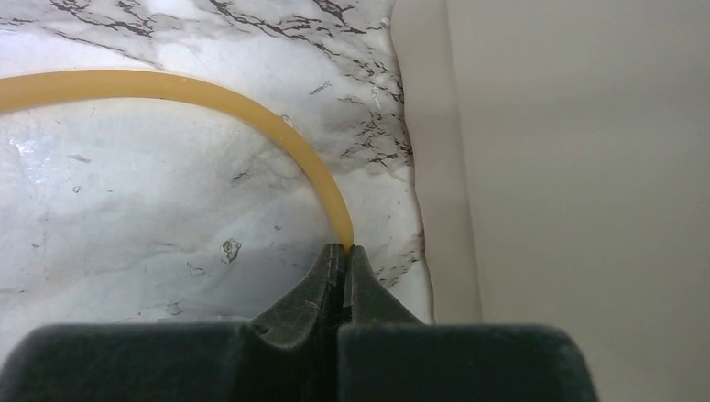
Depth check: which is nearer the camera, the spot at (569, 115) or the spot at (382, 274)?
The spot at (569, 115).

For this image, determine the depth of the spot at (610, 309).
About 9 cm.

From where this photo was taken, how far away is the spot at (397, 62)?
About 16 cm.

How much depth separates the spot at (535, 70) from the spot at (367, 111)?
About 6 cm.

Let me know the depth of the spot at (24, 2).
About 10 cm.

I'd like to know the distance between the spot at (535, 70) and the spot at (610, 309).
About 6 cm.

